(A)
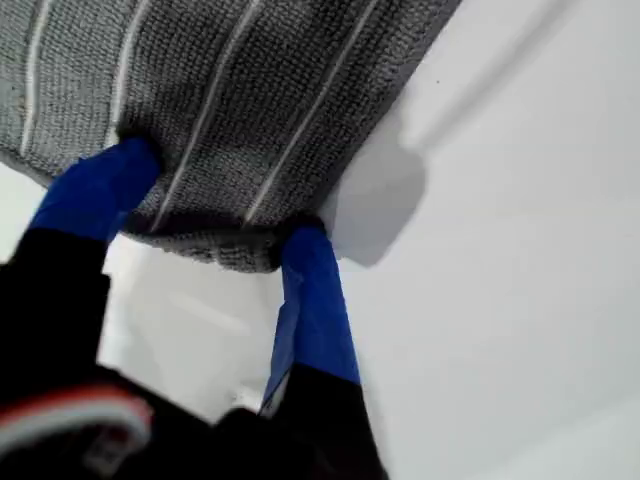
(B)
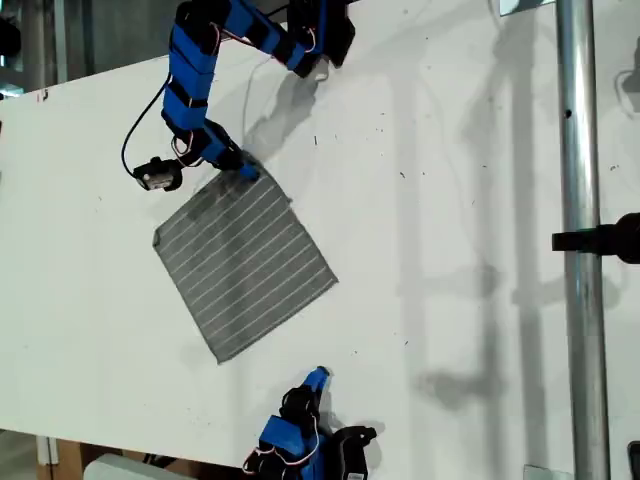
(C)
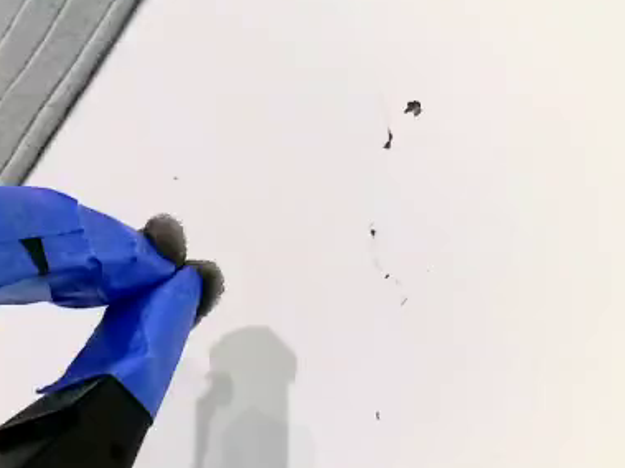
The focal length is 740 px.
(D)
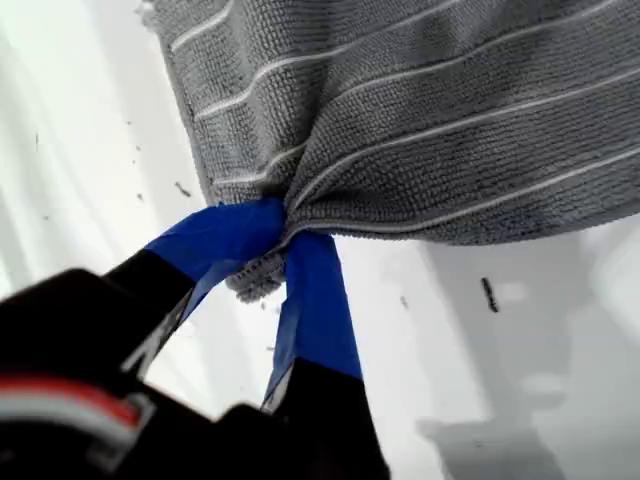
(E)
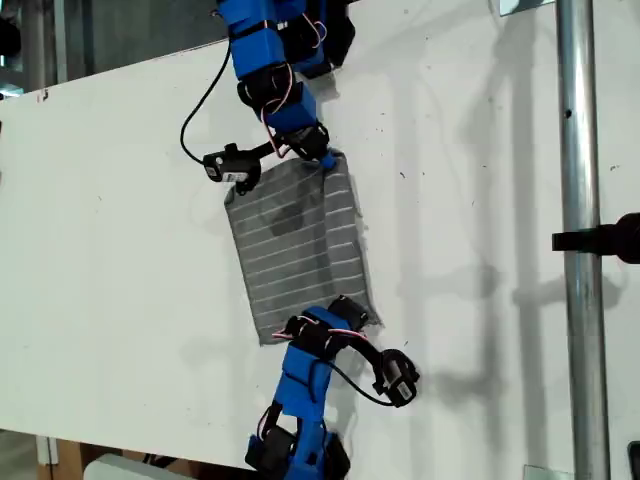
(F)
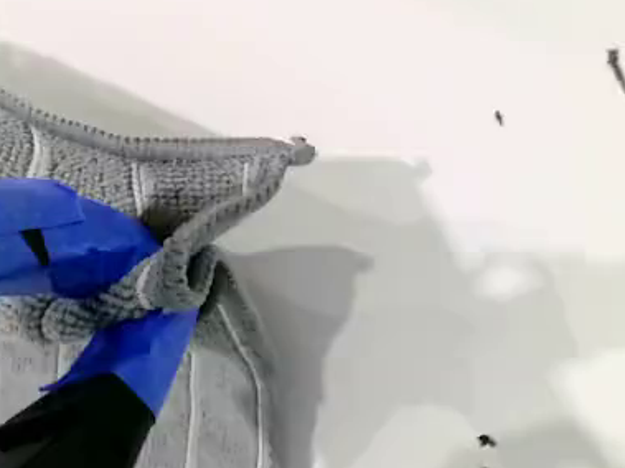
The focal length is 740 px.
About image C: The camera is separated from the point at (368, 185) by 17 centimeters.
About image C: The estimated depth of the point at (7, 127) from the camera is 25 centimeters.
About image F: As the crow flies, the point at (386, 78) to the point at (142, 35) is 6 centimeters.
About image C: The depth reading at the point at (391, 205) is 16 centimeters.
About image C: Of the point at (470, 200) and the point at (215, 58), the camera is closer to the point at (470, 200).
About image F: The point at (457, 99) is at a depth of 16 centimeters.
